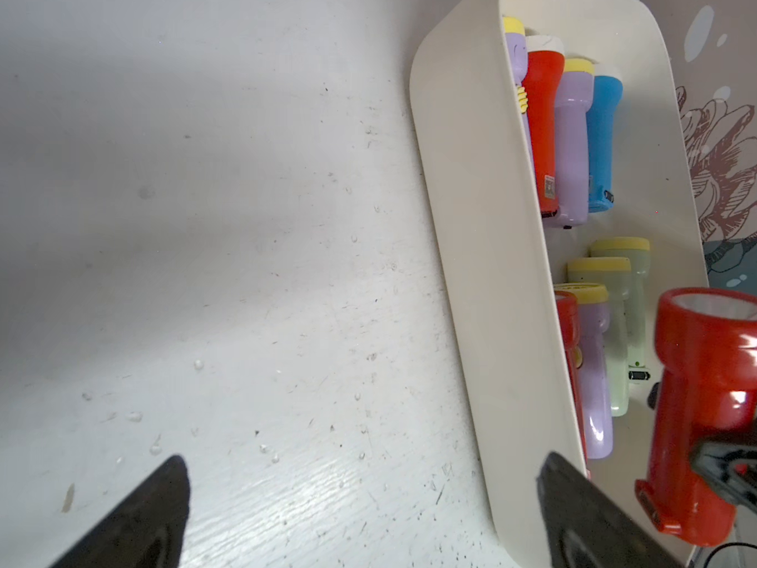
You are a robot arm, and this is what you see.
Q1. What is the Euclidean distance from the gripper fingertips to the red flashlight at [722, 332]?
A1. 0.180 m

